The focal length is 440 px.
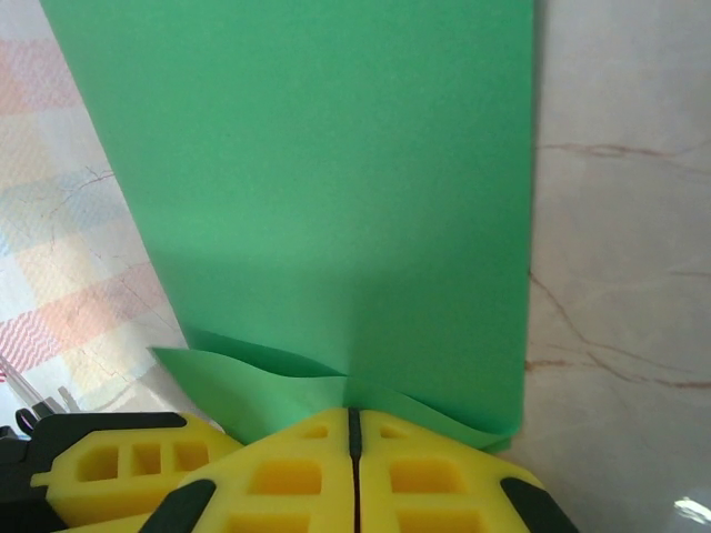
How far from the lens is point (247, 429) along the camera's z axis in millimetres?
123

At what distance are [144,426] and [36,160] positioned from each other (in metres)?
0.106

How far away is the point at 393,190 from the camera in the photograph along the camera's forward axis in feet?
0.207

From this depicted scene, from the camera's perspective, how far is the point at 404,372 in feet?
0.255

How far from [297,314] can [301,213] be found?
0.024m

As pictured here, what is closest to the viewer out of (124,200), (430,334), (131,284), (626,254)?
(626,254)

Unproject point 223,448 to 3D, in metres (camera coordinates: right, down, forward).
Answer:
(-0.037, 0.053, 0.129)

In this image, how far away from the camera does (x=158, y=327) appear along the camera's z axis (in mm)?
149

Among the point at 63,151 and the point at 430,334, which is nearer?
the point at 430,334

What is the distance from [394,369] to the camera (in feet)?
0.259

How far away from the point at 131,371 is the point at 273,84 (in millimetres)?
169

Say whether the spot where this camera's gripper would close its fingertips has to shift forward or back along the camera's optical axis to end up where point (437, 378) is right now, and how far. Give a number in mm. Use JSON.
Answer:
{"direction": "back", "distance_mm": 19}

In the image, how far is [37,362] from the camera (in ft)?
1.225

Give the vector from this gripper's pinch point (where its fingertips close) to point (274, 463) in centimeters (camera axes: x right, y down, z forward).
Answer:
(-1.3, -0.4, -2.4)

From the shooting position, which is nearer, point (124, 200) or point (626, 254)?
point (626, 254)

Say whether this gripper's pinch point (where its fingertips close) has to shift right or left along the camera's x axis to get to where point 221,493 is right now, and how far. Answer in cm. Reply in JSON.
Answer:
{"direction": "left", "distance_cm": 1.9}

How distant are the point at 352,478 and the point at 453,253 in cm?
3.5

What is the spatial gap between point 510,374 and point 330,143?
44 millimetres

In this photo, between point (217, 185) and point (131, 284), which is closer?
point (217, 185)

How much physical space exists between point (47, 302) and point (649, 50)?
28.9 centimetres

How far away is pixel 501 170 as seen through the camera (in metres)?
0.052

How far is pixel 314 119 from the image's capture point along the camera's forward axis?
6.6 cm

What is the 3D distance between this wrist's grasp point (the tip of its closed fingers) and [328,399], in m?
0.009

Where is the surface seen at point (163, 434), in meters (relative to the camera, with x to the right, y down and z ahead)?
(-0.055, 0.050, 0.129)

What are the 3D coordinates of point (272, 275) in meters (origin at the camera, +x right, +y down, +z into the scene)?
(-0.016, 0.002, 0.091)

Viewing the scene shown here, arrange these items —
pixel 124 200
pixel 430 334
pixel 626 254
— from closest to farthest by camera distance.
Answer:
pixel 626 254
pixel 430 334
pixel 124 200

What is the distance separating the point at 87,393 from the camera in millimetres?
284
